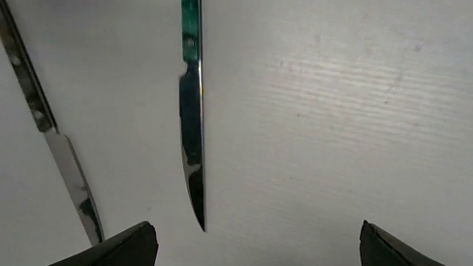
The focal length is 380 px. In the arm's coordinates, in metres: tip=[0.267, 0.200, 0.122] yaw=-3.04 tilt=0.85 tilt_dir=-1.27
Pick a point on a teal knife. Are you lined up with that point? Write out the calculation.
Teal knife: at (191, 135)
Spot straight below the gripper: (301, 205)
Gap right in the picture ≈ -0.080 m
Gap up in the picture ≈ 0.049 m
Picture right, in the arm's axes = (cos(yaw), sin(yaw)) = (cos(-3.04), sin(-3.04)) = (-0.995, -0.101)
Picture up, in the arm's axes = (-sin(yaw), cos(yaw)) = (0.101, -0.995)
Move = gap right × picture right + gap up × picture up = -0.080 × (-0.995, -0.101) + 0.049 × (0.101, -0.995) = (0.085, -0.041) m
Goal = tip + move = (0.267, 0.200) + (0.085, -0.041) = (0.352, 0.159) m
Length of the move = √(0.085² + (-0.041)²) = 0.094 m
Lined up (within 0.02 m)? 0.094 ≥ 0.02, so no
